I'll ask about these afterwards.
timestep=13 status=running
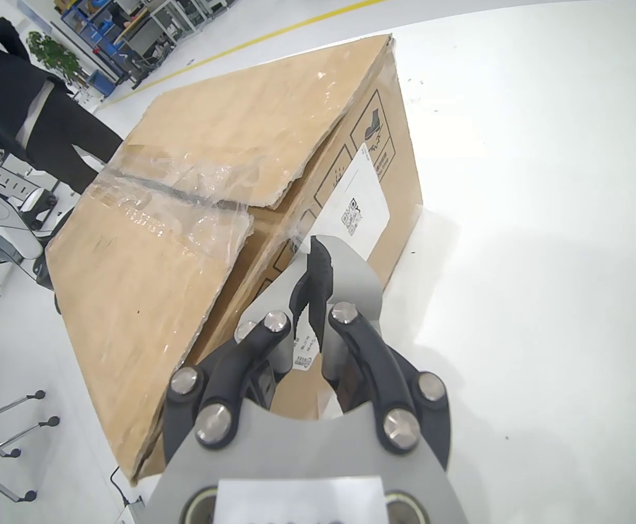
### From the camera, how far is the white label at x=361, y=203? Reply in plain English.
The depth is 16.3 centimetres.

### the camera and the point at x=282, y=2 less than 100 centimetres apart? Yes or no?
no

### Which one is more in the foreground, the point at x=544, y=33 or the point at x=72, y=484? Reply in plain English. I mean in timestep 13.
Should be the point at x=544, y=33.

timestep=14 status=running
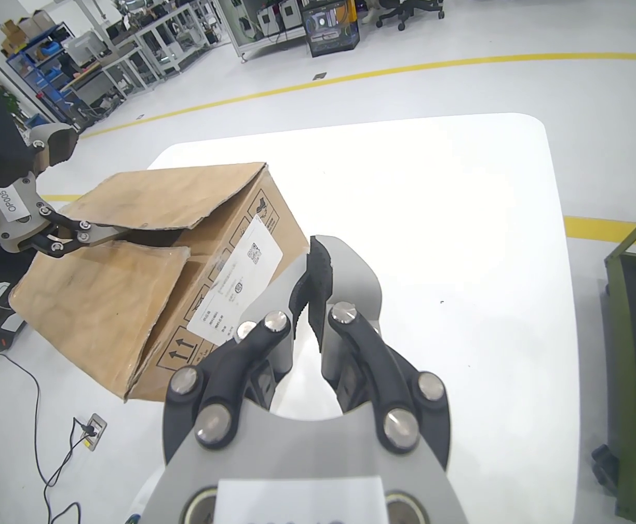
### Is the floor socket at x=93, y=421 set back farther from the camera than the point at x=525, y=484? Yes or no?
yes

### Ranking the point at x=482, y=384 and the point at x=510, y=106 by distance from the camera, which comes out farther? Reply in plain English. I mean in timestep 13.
The point at x=510, y=106 lies farther out.

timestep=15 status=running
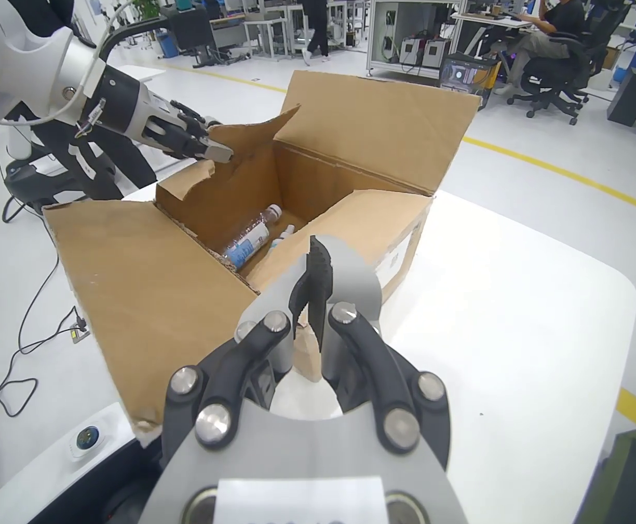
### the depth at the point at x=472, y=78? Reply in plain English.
Its depth is about 224.9 centimetres.

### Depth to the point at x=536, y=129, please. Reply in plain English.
It's roughly 207.6 centimetres from the lens.

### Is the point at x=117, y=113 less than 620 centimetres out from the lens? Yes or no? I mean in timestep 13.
yes

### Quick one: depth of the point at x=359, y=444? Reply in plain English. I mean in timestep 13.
The camera is 5.5 centimetres from the point at x=359, y=444.

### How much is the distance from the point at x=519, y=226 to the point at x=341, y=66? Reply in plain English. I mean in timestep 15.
About 423.8 centimetres.

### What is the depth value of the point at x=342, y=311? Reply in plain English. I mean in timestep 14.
Somewhere near 8.7 centimetres.

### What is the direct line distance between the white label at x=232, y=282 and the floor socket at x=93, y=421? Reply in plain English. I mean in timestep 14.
roughly 135.7 centimetres

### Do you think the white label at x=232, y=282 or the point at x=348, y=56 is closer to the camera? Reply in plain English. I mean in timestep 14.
The white label at x=232, y=282 is closest.

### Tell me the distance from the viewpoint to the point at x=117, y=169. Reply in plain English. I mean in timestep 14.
That's 246.9 centimetres.

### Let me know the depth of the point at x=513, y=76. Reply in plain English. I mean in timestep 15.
Around 246.3 centimetres.

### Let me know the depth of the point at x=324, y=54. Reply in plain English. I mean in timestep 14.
Somewhere near 242.3 centimetres.

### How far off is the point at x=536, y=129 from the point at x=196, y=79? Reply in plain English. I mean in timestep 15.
Roughly 466.3 centimetres.

